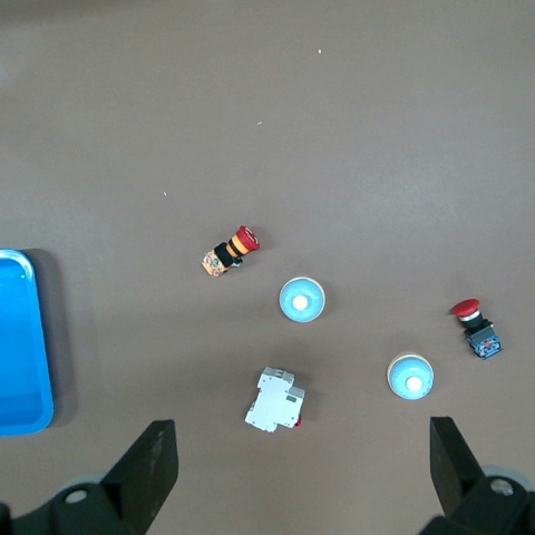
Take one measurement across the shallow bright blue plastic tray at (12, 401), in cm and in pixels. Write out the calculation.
Physical span ~ 26.1 cm
Opposite edges: (12, 250), (12, 434)
Span in pixels = 434 - 250 = 184 px
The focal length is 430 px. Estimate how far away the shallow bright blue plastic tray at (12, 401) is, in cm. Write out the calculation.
Distance from the camera = focal length * physical span / span in pixels = 430 * 26.1 / 184 = 61.0 cm
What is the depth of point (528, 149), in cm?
59.3
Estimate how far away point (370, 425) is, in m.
0.627
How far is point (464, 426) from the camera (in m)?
0.623
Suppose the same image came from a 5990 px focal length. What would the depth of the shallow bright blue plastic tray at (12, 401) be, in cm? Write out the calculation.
Distance from the camera = focal length * physical span / span in pixels = 5990 * 26.1 / 184 = 849.7 cm
